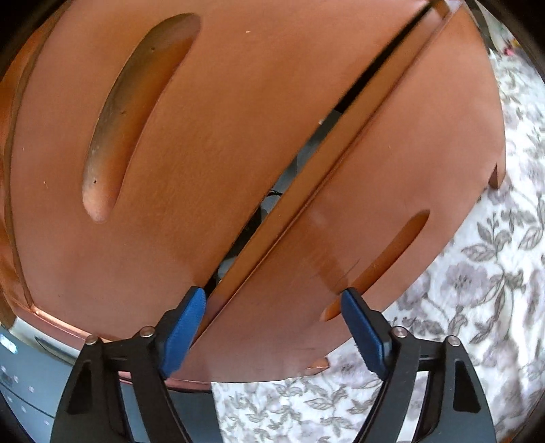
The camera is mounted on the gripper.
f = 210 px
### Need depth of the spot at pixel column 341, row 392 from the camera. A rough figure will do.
Depth: 25cm.

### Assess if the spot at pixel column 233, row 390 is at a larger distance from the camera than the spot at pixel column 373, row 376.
Yes.

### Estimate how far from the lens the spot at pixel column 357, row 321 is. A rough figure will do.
10cm or so.

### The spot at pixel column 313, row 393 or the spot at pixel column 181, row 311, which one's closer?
Going with the spot at pixel column 181, row 311.

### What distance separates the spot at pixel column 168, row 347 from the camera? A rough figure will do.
Maybe 7cm.

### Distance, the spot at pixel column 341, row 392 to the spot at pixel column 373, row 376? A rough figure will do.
Best guess: 6cm.

